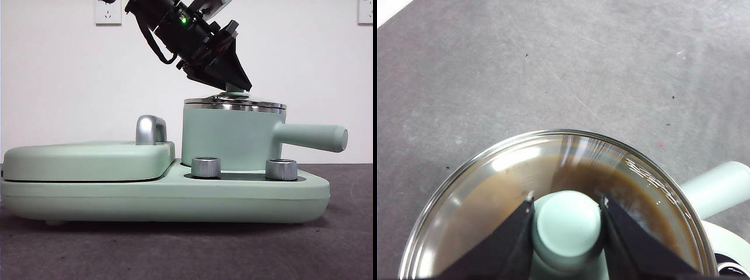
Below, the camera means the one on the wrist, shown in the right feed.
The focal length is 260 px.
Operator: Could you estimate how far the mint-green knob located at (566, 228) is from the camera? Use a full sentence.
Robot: The z-distance from the camera to the mint-green knob located at (566, 228) is 100 mm.
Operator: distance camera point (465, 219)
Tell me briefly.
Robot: Point (465, 219) has a depth from the camera of 152 mm.
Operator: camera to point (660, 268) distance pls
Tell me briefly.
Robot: The depth of point (660, 268) is 69 mm.
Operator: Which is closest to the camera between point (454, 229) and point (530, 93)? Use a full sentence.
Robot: Of the two, point (454, 229) and point (530, 93), the one nearest the camera is point (454, 229).
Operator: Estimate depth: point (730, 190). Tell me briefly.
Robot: The camera's distance to point (730, 190) comes out to 194 mm.
